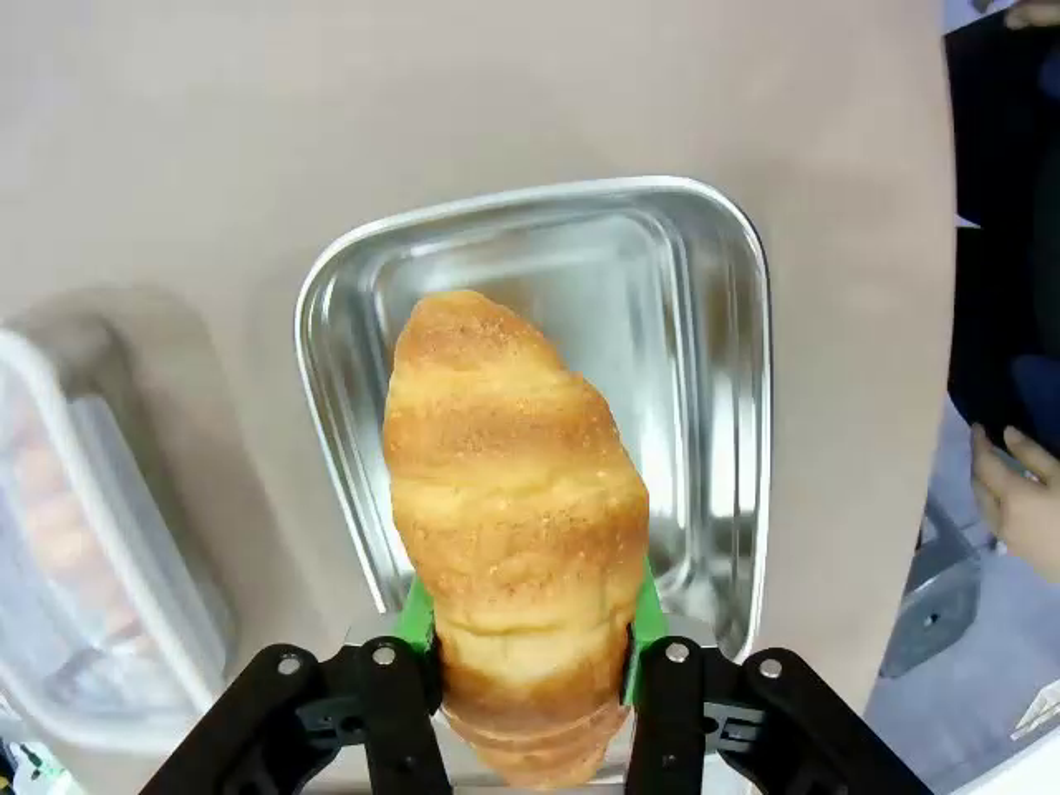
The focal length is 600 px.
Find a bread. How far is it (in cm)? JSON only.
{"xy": [512, 482], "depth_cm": 10.5}
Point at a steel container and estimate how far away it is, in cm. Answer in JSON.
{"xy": [709, 333], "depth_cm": 18.9}
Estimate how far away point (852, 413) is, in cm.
23.1
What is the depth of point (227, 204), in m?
0.18
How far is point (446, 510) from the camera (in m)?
0.10
